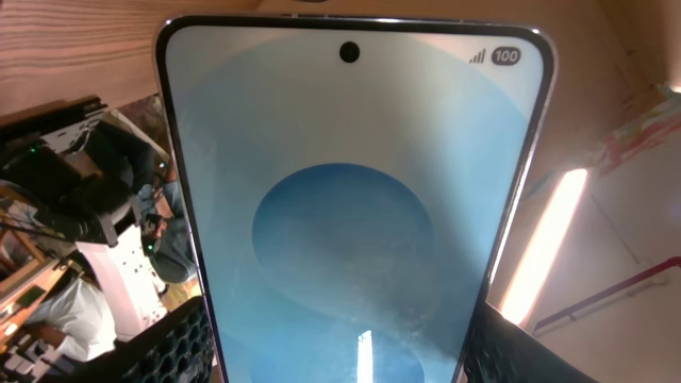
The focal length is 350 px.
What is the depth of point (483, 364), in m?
0.08
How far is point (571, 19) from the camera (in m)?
0.72
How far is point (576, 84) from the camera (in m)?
0.78
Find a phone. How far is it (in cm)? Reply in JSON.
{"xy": [353, 122], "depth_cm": 6.4}
